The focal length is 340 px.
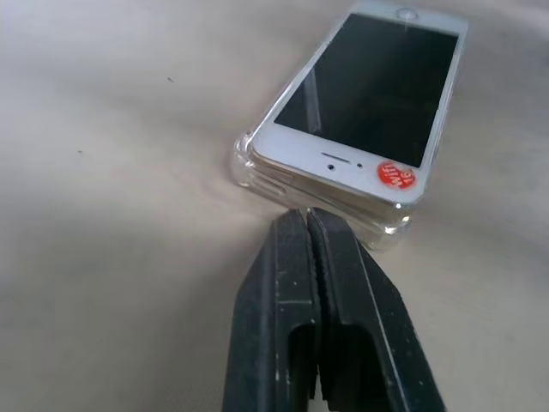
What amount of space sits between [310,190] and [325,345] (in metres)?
0.054

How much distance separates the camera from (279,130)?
11.3 cm

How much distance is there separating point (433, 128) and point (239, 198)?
7.3 cm

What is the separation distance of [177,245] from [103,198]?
28 mm

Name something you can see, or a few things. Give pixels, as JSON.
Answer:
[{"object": "clear case", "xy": [258, 176]}]

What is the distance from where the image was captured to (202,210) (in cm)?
10.6

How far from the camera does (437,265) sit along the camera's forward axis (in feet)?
0.334

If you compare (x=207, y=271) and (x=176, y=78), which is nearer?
(x=207, y=271)

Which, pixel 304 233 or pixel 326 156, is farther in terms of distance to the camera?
pixel 326 156

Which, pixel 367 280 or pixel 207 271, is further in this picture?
pixel 207 271

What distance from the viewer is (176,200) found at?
0.350 feet

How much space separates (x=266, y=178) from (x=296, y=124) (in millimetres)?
22

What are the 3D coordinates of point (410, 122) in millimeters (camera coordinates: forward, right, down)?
(120, 49, -30)

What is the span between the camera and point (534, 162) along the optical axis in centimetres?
13.3

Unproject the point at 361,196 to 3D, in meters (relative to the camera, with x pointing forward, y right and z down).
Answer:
(0.102, 0.026, -0.003)

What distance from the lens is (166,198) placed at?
10.6cm

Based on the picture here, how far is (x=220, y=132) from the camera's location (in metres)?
0.123

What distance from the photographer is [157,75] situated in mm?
135
